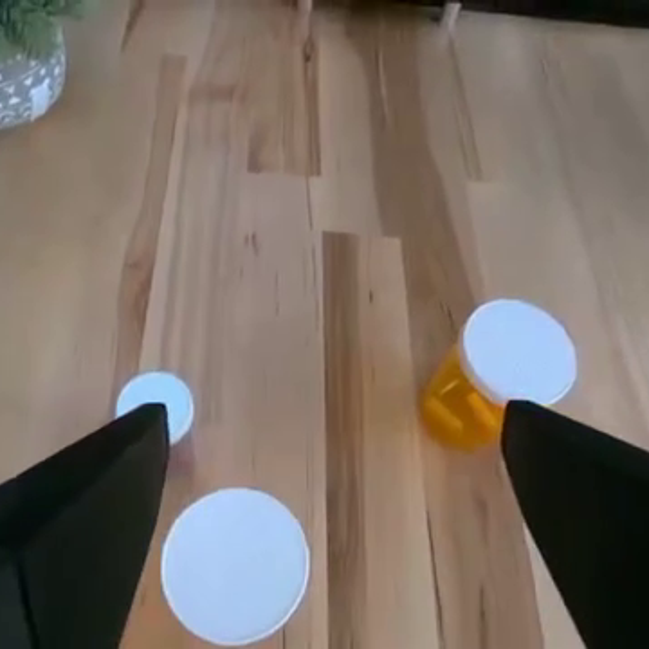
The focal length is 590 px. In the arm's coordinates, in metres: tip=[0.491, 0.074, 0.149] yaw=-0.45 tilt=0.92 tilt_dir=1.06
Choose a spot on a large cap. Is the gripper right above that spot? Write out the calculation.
Large cap: pixel (237, 563)
Where the gripper would land: (300, 530)
Offset right in the image ~ -0.020 m
Offset up in the image ~ -0.010 m
Image right, in the arm's axes = (cos(yaw), sin(yaw)) = (cos(-0.45), sin(-0.45)) = (0.900, -0.435)
Image up, in the arm's axes = (-sin(yaw), cos(yaw)) = (0.435, 0.900)
Move = offset right * image right + offset up * image up = -0.020 * (0.900, -0.435) + (-0.010) * (0.435, 0.900) = (-0.022, 0.000) m
Target = tip + move = (0.491, 0.074) + (-0.022, 0.000) = (0.469, 0.074) m
Distance to move = sqrt((-0.022)**2 + 0.000**2) = 0.022 m
Lined up (within 0.02 m)? 0.022 >= 0.02, so no
